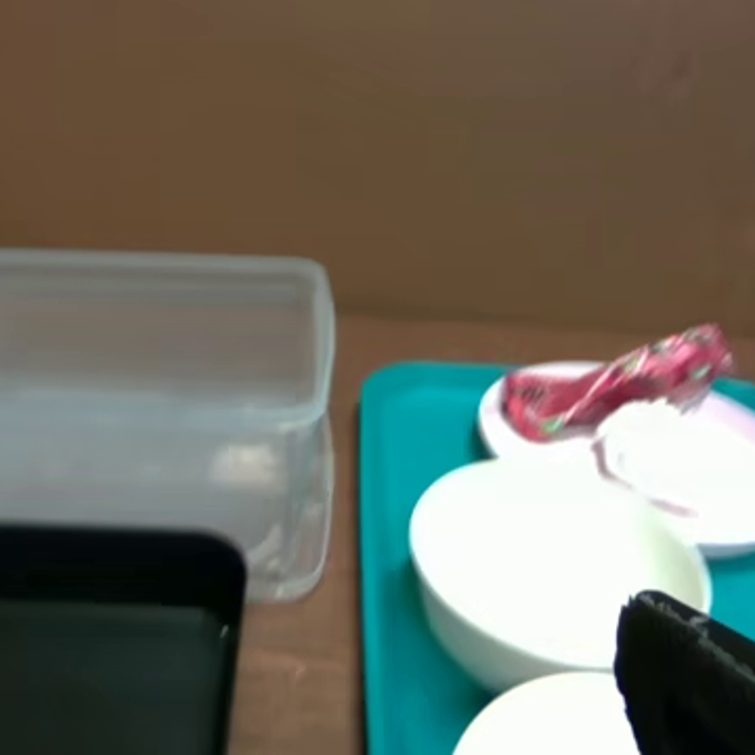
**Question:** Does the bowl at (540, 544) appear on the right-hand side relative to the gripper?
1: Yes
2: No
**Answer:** 1

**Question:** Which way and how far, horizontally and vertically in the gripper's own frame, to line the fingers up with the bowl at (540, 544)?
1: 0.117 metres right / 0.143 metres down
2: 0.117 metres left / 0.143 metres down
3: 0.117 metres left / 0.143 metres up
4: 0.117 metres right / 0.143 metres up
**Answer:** 1

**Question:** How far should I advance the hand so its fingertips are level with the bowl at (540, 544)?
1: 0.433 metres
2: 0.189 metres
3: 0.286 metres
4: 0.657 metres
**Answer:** 2

